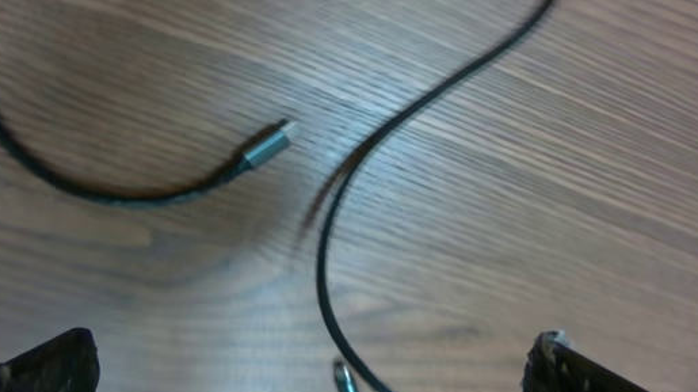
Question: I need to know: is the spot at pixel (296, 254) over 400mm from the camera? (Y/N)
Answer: N

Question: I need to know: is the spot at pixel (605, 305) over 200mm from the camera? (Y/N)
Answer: Y

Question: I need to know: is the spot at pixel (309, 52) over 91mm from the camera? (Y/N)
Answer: Y

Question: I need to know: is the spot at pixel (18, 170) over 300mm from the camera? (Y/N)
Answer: N

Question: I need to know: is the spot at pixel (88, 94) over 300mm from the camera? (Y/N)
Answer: N

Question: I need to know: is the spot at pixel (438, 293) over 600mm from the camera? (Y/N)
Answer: N

